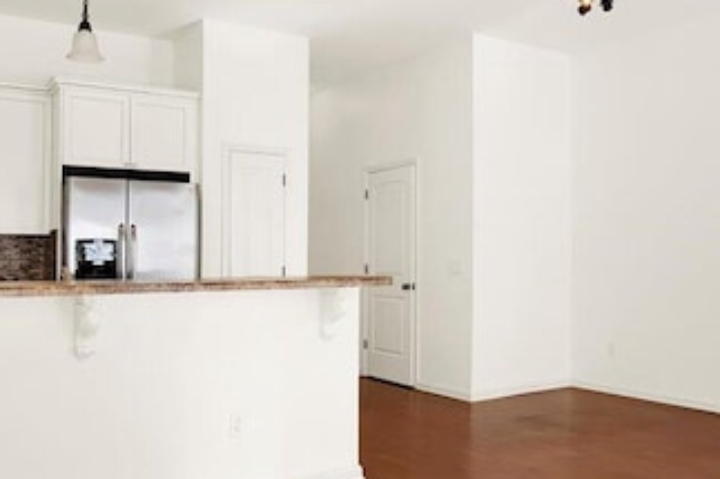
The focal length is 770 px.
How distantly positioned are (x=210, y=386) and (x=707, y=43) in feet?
15.9

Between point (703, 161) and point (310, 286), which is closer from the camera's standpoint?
point (310, 286)

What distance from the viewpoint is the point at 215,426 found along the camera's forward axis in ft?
12.3

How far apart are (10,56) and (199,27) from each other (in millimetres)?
1454

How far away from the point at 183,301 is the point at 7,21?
146 inches

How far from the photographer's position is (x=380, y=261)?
7776mm

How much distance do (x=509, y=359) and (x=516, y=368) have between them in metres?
0.12

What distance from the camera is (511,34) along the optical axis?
660 cm

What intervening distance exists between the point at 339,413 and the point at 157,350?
1060 mm

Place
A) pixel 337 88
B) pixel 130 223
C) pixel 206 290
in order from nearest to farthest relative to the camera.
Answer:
pixel 206 290, pixel 130 223, pixel 337 88

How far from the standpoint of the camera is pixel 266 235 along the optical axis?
21.1 ft

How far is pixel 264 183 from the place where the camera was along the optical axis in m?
6.43

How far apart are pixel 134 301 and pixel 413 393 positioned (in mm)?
3908

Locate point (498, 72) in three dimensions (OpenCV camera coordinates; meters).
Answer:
(1.23, -1.48, 6.76)

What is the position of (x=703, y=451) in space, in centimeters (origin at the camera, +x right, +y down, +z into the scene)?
(220, 136, 471)

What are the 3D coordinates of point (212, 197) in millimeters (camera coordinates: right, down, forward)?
(-1155, -329, 6195)

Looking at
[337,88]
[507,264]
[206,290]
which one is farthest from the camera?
[337,88]

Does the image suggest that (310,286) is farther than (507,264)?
No

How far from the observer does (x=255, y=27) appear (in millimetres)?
6498

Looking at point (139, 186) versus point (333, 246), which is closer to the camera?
point (139, 186)

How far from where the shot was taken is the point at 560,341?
7123mm

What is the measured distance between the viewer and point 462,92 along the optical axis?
6712 millimetres

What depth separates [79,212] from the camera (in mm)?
5585
